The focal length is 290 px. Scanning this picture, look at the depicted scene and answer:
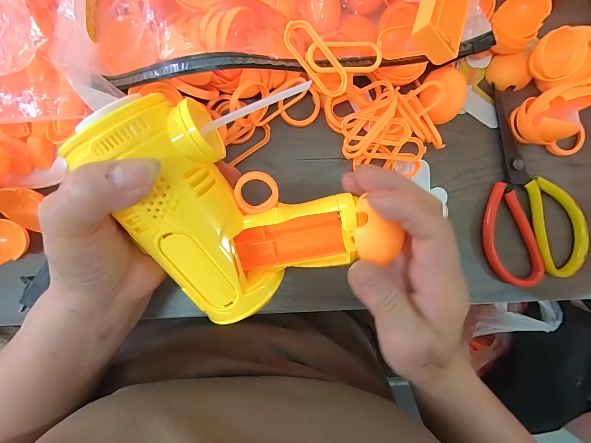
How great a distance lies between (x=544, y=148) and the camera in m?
0.264

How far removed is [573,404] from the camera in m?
0.446

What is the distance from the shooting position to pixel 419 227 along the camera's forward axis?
14.3cm

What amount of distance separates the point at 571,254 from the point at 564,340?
273 millimetres

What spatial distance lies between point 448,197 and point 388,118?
92 millimetres

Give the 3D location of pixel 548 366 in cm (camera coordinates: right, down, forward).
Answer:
(38.5, 22.0, 44.4)

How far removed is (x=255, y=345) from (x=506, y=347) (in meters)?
0.455

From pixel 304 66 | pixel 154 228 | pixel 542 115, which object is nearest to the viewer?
pixel 154 228

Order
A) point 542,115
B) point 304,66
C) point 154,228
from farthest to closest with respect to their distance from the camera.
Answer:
point 542,115 > point 304,66 > point 154,228

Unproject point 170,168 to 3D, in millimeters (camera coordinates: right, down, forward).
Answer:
(-58, -25, 136)

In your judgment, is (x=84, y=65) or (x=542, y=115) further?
(x=542, y=115)

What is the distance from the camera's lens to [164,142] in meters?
0.134

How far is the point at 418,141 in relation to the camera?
245 millimetres

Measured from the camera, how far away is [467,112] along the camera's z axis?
0.261 m

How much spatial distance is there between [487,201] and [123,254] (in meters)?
0.286

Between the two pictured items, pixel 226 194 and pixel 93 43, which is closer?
pixel 226 194

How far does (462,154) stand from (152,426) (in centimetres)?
29.7

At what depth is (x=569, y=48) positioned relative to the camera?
23.6cm

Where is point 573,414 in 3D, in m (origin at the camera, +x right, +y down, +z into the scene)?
(0.423, 0.294, 0.444)

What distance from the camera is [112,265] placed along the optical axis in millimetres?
151

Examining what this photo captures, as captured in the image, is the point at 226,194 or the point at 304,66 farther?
the point at 304,66

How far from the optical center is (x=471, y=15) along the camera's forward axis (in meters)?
0.216

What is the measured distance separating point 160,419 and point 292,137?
8.34 inches
